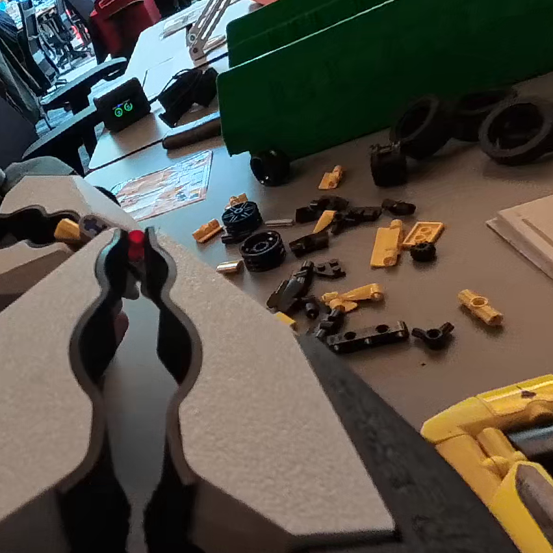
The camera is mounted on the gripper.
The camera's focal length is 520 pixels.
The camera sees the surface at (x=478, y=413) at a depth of 19.1 centimetres.
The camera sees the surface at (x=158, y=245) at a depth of 12.1 centimetres.
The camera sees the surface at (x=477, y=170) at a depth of 40.6 centimetres.
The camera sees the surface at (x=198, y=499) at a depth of 6.8 centimetres.
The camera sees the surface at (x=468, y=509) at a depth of 7.4 centimetres.
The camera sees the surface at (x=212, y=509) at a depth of 6.7 centimetres.
